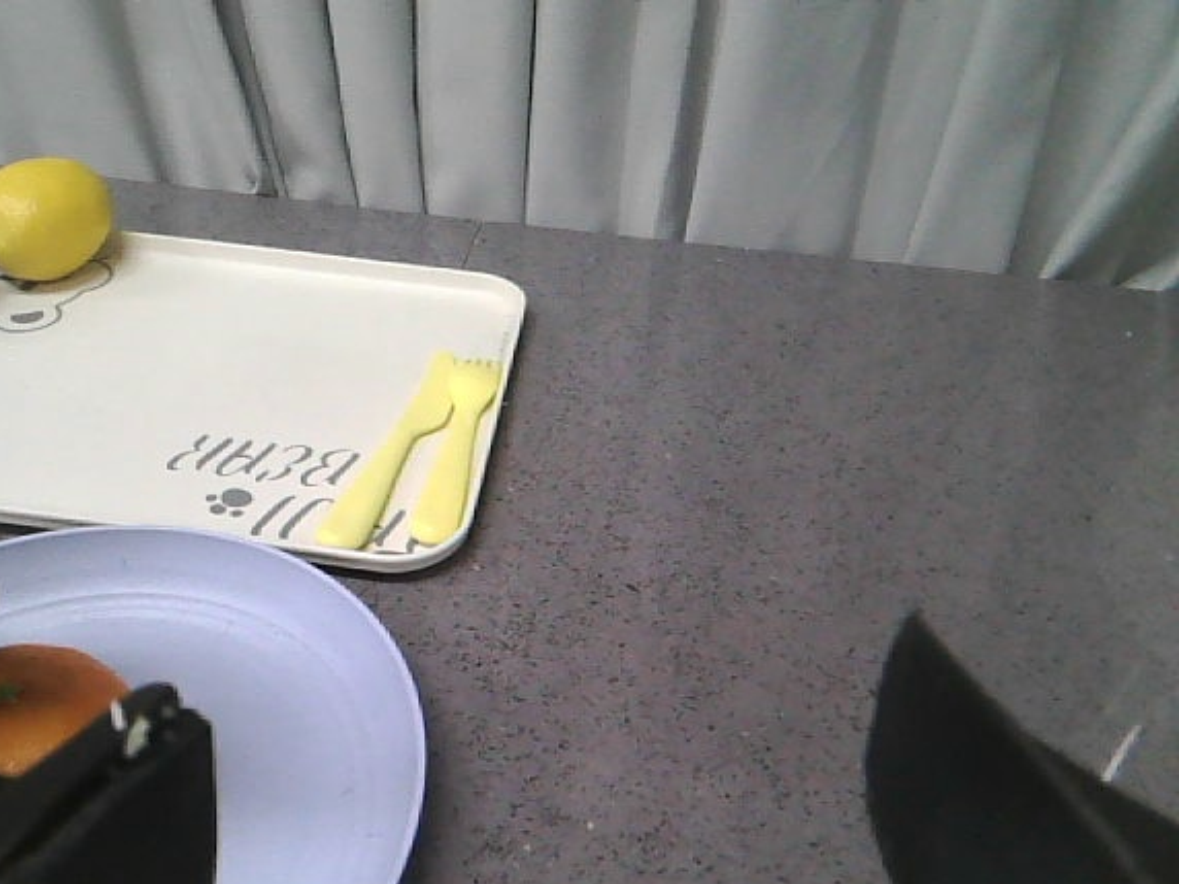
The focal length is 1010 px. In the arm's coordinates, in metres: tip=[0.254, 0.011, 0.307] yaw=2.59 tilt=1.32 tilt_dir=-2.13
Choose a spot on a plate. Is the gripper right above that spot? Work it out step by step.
Plate: pixel (301, 681)
Spot straight below the gripper: below the image
Offset right in the image ≈ -0.076 m
Offset up in the image ≈ 0.175 m
Image right, in the arm's axes = (cos(yaw), sin(yaw)) = (cos(2.59), sin(2.59)) = (-0.852, 0.524)
Image up, in the arm's axes = (-sin(yaw), cos(yaw)) = (-0.524, -0.852)
Move = offset right × image right + offset up × image up = -0.076 × (-0.852, 0.524) + 0.175 × (-0.524, -0.852) = (-0.027, -0.189) m
Target = tip + move = (0.254, 0.011) + (-0.027, -0.189) = (0.227, -0.178) m
Distance to move = √((-0.027)² + (-0.189)²) = 0.191 m
Lined up (within 0.02 m)? 0.191 ≥ 0.02, so no
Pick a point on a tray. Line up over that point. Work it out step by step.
Tray: pixel (186, 382)
Spot straight below the gripper: below the image
Offset right in the image ≈ -0.169 m
Offset up in the image ≈ 0.377 m
Image right, in the arm's axes = (cos(yaw), sin(yaw)) = (cos(2.59), sin(2.59)) = (-0.852, 0.524)
Image up, in the arm's axes = (-sin(yaw), cos(yaw)) = (-0.524, -0.852)
Move = offset right × image right + offset up × image up = -0.169 × (-0.852, 0.524) + 0.377 × (-0.524, -0.852) = (-0.054, -0.410) m
Target = tip + move = (0.254, 0.011) + (-0.054, -0.410) = (0.200, -0.399) m
Distance to move = √((-0.054)² + (-0.410)²) = 0.414 m
Already lined up (within 0.02 m)? 0.414 ≥ 0.02, so no
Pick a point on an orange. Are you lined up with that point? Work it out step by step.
Orange: pixel (13, 705)
Spot straight below the gripper: below the image
Offset right in the image ≈ -0.140 m
Offset up in the image ≈ 0.116 m
Image right, in the arm's axes = (cos(yaw), sin(yaw)) = (cos(2.59), sin(2.59)) = (-0.852, 0.524)
Image up, in the arm's axes = (-sin(yaw), cos(yaw)) = (-0.524, -0.852)
Move = offset right × image right + offset up × image up = -0.140 × (-0.852, 0.524) + 0.116 × (-0.524, -0.852) = (0.058, -0.172) m
Target = tip + move = (0.254, 0.011) + (0.058, -0.172) = (0.312, -0.161) m
Distance to move = √(0.058² + (-0.172)²) = 0.182 m
Lined up (within 0.02 m)? 0.182 ≥ 0.02, so no
